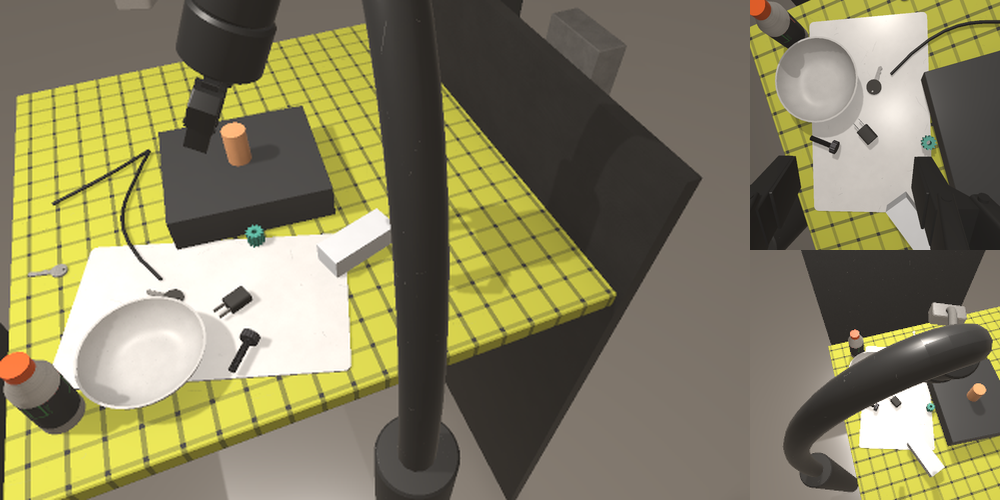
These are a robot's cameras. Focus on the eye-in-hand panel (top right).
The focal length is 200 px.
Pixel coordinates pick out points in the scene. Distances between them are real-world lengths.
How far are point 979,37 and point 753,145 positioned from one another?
1446mm

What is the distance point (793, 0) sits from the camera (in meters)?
0.806

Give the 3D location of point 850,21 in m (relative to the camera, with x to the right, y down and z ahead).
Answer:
(-0.046, -0.193, 0.380)

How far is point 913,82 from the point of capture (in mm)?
364

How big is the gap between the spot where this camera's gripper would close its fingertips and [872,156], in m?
0.258

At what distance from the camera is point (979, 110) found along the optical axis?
0.978 feet

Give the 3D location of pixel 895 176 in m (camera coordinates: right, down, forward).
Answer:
(0.037, 0.094, 0.368)

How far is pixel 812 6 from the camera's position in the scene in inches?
15.46

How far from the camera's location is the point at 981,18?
0.352 metres

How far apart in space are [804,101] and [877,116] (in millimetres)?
139

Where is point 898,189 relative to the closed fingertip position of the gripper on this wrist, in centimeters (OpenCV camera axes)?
(5.3, 9.0, 25.0)

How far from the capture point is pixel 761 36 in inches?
16.01

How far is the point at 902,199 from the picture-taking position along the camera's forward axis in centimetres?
33.8

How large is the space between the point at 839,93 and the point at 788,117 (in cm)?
11.3

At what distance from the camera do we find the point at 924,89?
13.84 inches

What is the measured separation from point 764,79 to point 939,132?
0.346 meters

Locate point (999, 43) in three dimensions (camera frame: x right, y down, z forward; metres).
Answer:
(0.215, -0.140, 0.348)

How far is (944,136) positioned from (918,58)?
5.93 inches

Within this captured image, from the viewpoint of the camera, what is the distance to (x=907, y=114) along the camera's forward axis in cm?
36.5

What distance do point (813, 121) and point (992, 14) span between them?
1.179 ft
